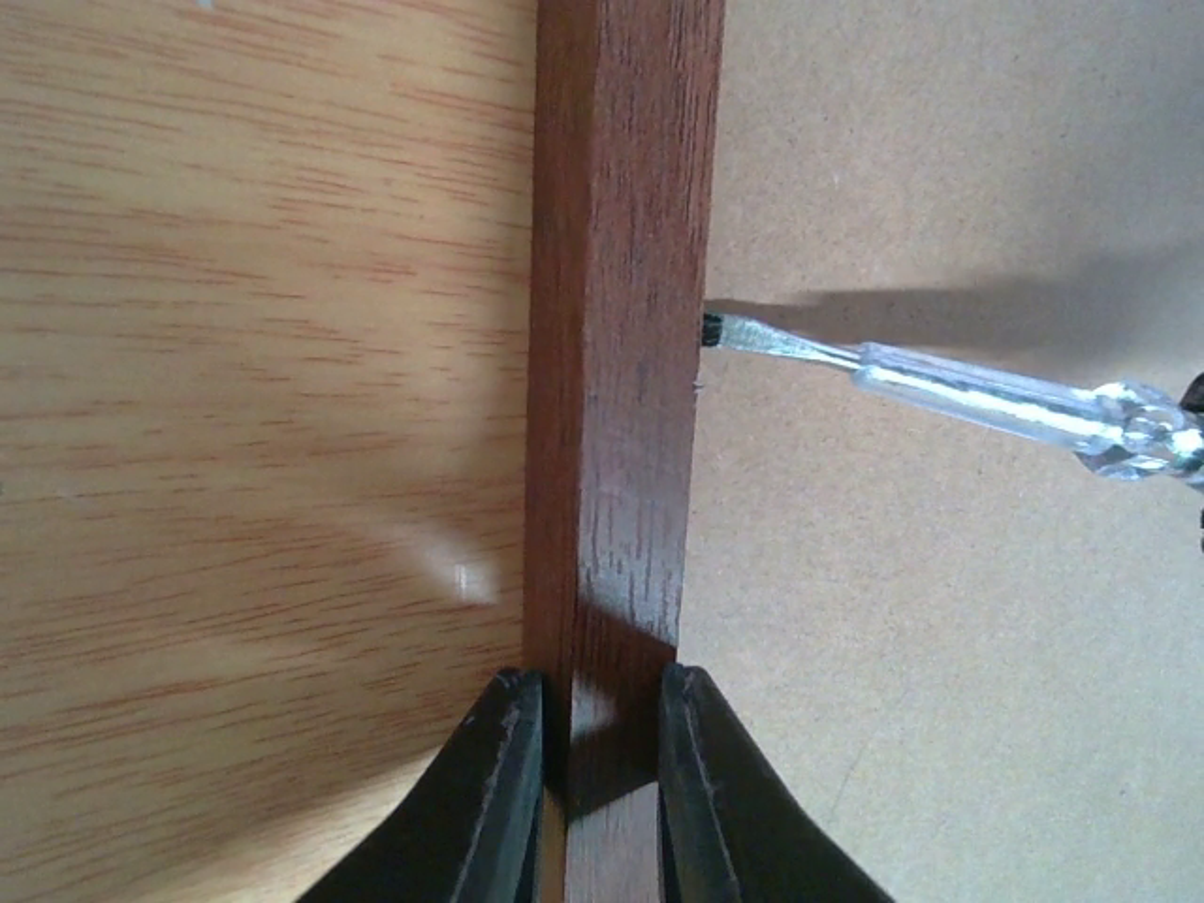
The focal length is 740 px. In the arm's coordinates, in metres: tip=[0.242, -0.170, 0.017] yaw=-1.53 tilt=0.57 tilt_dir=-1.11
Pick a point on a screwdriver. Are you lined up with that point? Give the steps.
Screwdriver: at (1125, 431)
Spot straight below the gripper: (573, 678)
Offset right in the image ≈ 0.065 m
Offset up in the image ≈ 0.034 m
Image right, in the arm's axes = (cos(yaw), sin(yaw)) = (cos(-1.53), sin(-1.53)) = (0.041, -0.999)
Image up, in the arm's axes = (-sin(yaw), cos(yaw)) = (0.999, 0.041)
Move = offset right * image right + offset up * image up = 0.065 * (0.041, -0.999) + 0.034 * (0.999, 0.041) = (0.037, -0.064) m
Goal = tip + move = (0.242, -0.170) + (0.037, -0.064) = (0.279, -0.234) m
Distance to move = sqrt(0.037^2 + (-0.064)^2) = 0.074 m
Lined up (within 0.02 m)? 0.074 >= 0.02, so no
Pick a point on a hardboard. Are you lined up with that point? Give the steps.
Hardboard: at (943, 619)
Spot straight below the gripper: (573, 678)
Offset right in the image ≈ 0.074 m
Offset up in the image ≈ -0.007 m (measured parallel to the ground, though from here the point appears above the landing spot)
Image right, in the arm's axes = (cos(yaw), sin(yaw)) = (cos(-1.53), sin(-1.53)) = (0.041, -0.999)
Image up, in the arm's axes = (-sin(yaw), cos(yaw)) = (0.999, 0.041)
Move = offset right * image right + offset up * image up = 0.074 * (0.041, -0.999) + (-0.007) * (0.999, 0.041) = (-0.004, -0.074) m
Goal = tip + move = (0.242, -0.170) + (-0.004, -0.074) = (0.238, -0.244) m
Distance to move = sqrt((-0.004)^2 + (-0.074)^2) = 0.074 m
Lined up (within 0.02 m)? 0.074 >= 0.02, so no
